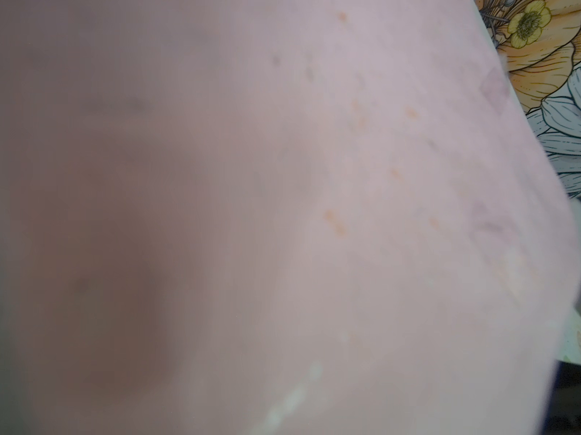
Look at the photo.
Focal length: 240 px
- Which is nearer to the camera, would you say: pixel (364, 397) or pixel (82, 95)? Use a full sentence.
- Of pixel (364, 397) and pixel (82, 95), the shallower in depth is pixel (82, 95).
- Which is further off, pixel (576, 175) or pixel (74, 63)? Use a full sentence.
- Of pixel (576, 175) and pixel (74, 63), the more remote from the camera is pixel (576, 175).
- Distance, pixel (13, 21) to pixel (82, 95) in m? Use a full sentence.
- The segment joining pixel (13, 21) and pixel (82, 95) has a length of 0.029 metres.
